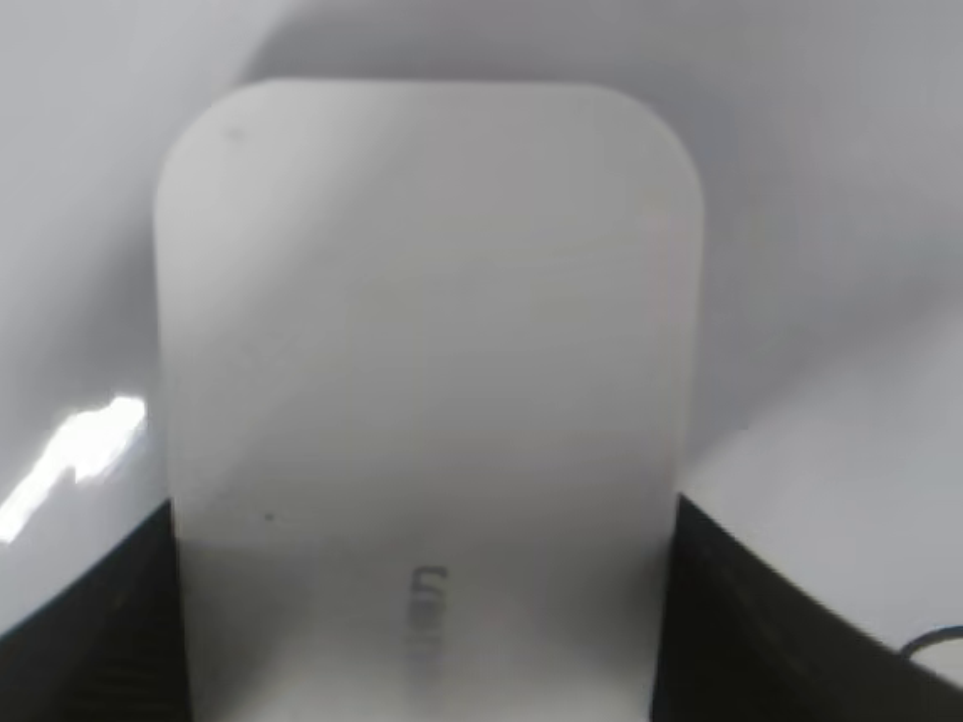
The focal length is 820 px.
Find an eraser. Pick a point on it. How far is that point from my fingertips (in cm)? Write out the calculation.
Where the fingertips would meet: at (422, 545), depth ≈ 12.1 cm
Eraser: at (426, 303), depth ≈ 9.5 cm
Ahead = object depth − fingertip depth = 9.5 − 12.1 = -2.6 cm
Right of the fingertips ≈ 0.1 cm
Down from the fingertips ≈ -3.3 cm
Straight-line distance = √(ahead² + right² + down²) = √((-2.6)² + 0.1² + (-3.3)²) = 4.2 cm
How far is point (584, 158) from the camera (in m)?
0.093
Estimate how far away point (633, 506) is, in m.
0.101
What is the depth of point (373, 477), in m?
0.099
